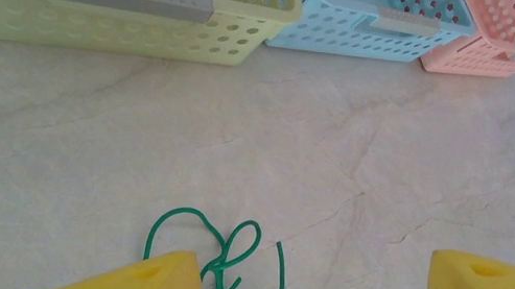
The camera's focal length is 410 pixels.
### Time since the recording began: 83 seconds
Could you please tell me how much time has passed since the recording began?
83 seconds have passed since the recording began.

### Tell me the along-axis distance from the gripper's tips to the grey strip at [405, 24].
27.1 cm.

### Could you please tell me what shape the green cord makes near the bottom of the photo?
Curvy loops

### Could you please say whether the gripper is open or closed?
It is open

### Is the grey strip at [405, 24] right of the gripper or left of it?
Right.

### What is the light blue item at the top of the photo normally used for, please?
Holding or storing small items

